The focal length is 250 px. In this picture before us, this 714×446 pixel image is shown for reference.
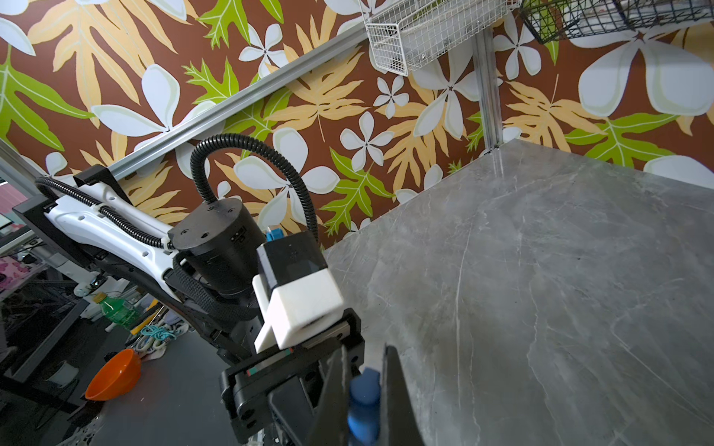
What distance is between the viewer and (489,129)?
0.756m

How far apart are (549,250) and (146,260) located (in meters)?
0.583

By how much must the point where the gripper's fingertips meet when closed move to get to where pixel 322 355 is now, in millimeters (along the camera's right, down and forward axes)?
(-21, 34, 74)

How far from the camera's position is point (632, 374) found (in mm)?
283

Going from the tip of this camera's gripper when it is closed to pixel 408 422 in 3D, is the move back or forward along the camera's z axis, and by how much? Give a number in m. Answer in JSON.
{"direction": "back", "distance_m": 0.034}

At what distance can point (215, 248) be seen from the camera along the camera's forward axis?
0.183m

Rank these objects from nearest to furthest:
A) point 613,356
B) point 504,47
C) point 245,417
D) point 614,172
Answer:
point 245,417
point 613,356
point 614,172
point 504,47

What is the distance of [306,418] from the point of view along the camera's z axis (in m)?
0.143

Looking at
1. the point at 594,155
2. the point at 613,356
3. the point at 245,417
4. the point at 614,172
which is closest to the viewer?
the point at 245,417

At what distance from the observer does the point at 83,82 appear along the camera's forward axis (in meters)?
0.472

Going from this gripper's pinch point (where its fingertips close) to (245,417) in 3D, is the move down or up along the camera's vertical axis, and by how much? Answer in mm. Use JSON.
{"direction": "down", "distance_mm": 62}

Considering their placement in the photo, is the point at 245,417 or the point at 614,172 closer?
the point at 245,417

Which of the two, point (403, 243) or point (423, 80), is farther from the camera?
point (423, 80)

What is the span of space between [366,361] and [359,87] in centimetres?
56.6

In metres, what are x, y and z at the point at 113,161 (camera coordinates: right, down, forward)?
(-0.520, -0.120, 0.536)

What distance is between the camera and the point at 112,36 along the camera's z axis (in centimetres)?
45.7

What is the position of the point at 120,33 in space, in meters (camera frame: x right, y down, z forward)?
(-0.432, -0.323, 0.458)

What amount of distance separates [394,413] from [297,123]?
630 mm

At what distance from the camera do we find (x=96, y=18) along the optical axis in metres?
0.442

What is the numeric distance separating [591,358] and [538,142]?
0.531 metres

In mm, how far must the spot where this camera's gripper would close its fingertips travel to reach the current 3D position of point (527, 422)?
327

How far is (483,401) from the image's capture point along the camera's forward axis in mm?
321

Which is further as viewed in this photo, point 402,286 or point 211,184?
point 211,184

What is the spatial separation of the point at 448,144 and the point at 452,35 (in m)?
0.323

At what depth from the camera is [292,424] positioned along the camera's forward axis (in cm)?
14.0

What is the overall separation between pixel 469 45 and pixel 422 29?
0.911ft

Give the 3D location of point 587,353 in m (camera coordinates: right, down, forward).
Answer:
(0.288, 0.154, 0.313)
